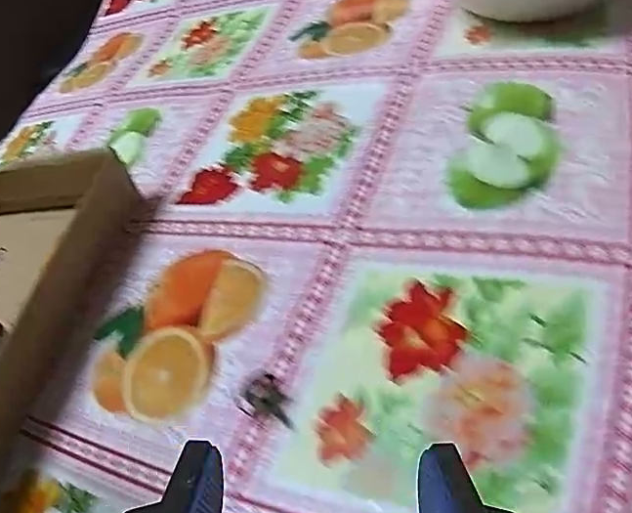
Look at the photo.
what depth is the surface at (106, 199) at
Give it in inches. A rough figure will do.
The surface at (106, 199) sits about 12 in away.

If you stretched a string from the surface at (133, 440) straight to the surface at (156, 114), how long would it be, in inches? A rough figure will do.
The distance is about 10 in.

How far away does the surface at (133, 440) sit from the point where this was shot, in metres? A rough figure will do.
I'd estimate 0.22 m.

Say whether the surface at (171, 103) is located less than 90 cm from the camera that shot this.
yep

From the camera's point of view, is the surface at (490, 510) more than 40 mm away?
yep

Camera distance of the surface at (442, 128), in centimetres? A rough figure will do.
I'd say 28 cm.

